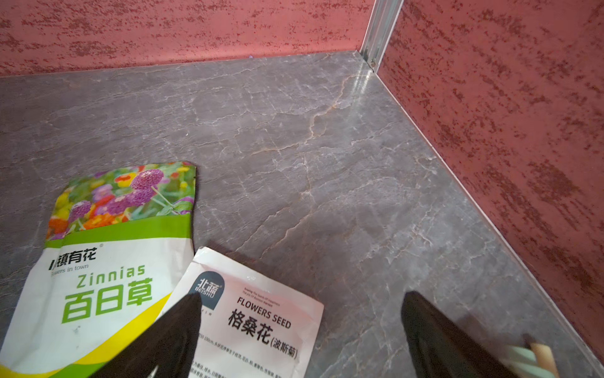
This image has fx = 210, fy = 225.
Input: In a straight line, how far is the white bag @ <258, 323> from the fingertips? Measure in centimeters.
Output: roughly 7.8 cm
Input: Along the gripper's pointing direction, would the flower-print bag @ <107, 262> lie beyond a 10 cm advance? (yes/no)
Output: no
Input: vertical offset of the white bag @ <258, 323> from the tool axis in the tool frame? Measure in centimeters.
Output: The TCP, moving up or down in the gripper frame to center on the white bag @ <258, 323>, needs to go 6.4 cm down.
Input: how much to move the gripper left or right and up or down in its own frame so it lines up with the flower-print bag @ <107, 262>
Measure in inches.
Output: Go 6.0 in to the left and 1.5 in down.
